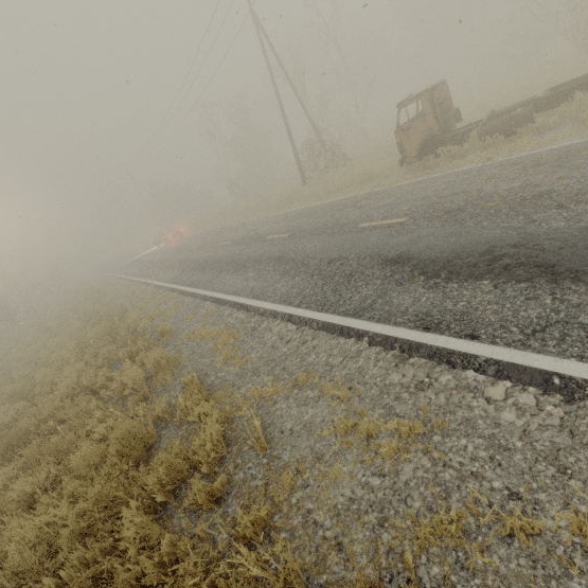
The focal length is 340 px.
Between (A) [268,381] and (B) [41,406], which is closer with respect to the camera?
(A) [268,381]

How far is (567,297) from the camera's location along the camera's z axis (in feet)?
12.7

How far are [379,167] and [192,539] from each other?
15132 millimetres

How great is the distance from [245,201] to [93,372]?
26.6 meters

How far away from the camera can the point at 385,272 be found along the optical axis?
6.28m

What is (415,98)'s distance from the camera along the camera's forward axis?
11917 mm

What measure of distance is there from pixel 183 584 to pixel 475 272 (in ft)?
16.2

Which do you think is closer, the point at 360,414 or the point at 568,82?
the point at 360,414

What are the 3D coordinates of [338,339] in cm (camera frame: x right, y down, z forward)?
(69, 71, 542)

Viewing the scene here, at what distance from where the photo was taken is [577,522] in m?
2.28

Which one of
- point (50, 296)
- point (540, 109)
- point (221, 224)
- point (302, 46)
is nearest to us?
point (540, 109)

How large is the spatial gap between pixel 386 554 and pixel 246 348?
4366 mm

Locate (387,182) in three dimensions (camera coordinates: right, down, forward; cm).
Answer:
(352, -425, 1303)

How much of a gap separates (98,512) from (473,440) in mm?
4466

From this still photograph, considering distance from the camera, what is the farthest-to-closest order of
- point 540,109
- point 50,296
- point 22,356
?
1. point 50,296
2. point 22,356
3. point 540,109

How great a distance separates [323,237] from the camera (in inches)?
388

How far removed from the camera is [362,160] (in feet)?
68.7

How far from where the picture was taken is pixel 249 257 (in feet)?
38.9

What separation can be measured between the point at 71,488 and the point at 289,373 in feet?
10.7

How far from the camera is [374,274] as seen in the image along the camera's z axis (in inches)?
252

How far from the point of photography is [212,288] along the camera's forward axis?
35.6 ft

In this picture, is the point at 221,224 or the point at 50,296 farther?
the point at 50,296
